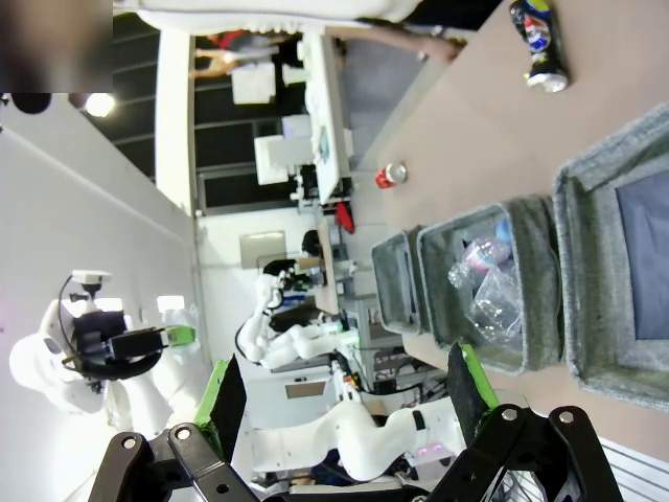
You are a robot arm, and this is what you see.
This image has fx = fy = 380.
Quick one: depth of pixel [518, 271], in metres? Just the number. 0.408
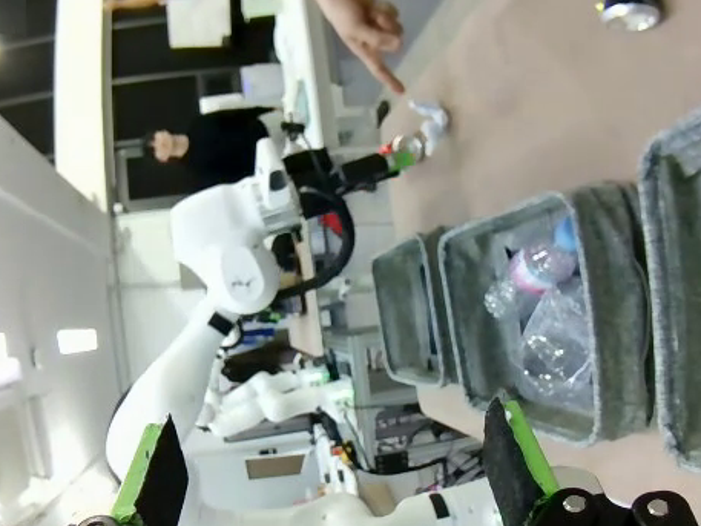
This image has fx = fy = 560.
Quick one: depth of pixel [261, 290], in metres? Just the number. 0.770
